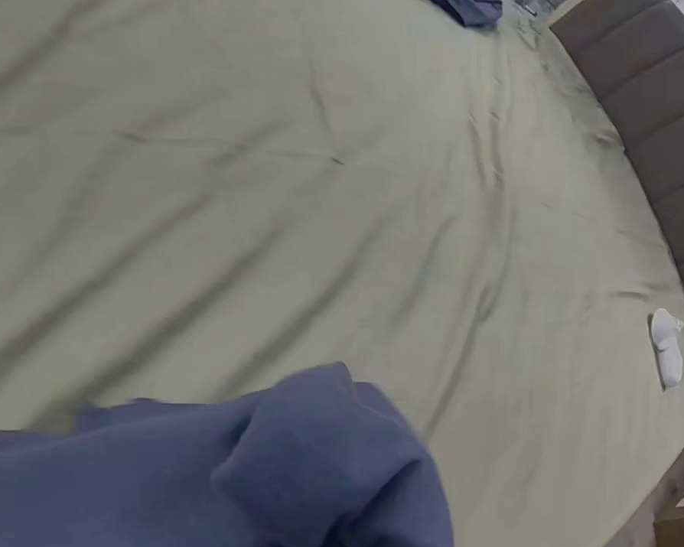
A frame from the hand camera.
Operator: Find the real distance, not the image one, between the spot at (436, 394) and the spot at (412, 170). Give it in metres. Return JSON.
Robot: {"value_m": 0.192}
Operator: Depth to the spot at (436, 394), please. Give it in metres. Return JSON.
Robot: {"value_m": 0.267}
Operator: 0.075 meters: is the spot at (107, 364) farther than that from the camera? Return JSON.
Robot: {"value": true}
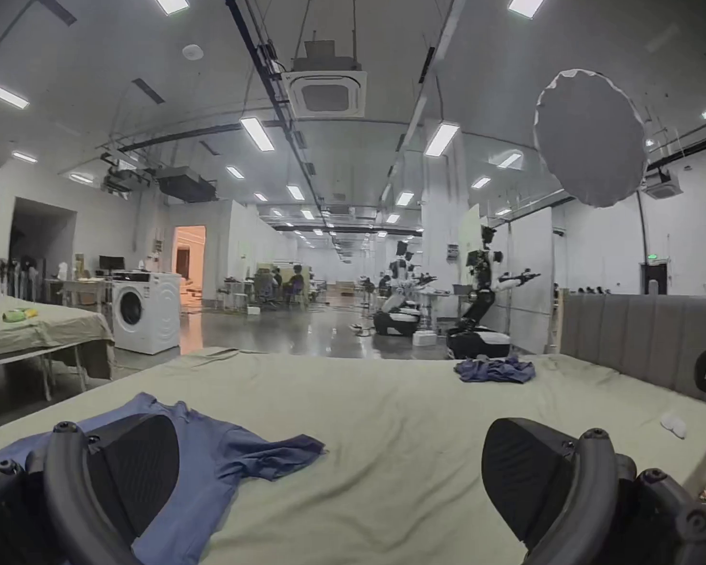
Operator: Find the real distance, not the image one, between the spot at (437, 491) and the spot at (266, 286). Give it in metres. Return JSON.
Robot: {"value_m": 7.162}
Operator: Depth to the spot at (239, 316), please. Give it in metres. Return JSON.
Robot: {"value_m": 5.787}
Operator: 0.62 meters: is the spot at (349, 466) farther than that from the camera? Return JSON.
Robot: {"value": false}
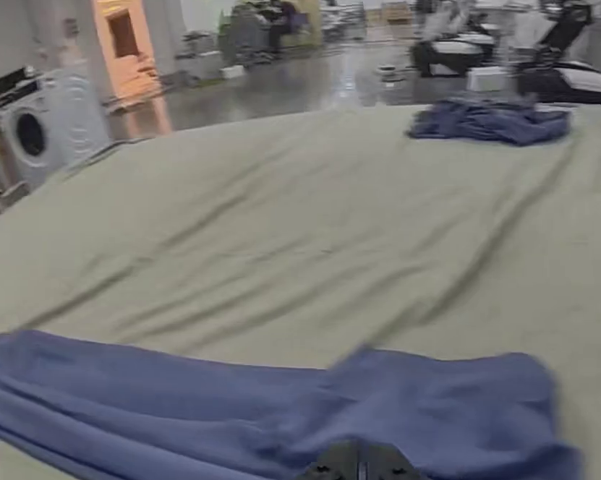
Operator: Find the real distance, not the image one, between the spot at (176, 428) and the spot at (11, 350). Give it in metres. Return JSON.
Robot: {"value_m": 0.315}
Operator: Depth to the spot at (182, 462), please. Give it in metres. Return JSON.
Robot: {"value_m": 0.281}
Operator: 0.8 meters: is the spot at (11, 350) farther than that from the camera? Return JSON.
Robot: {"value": false}
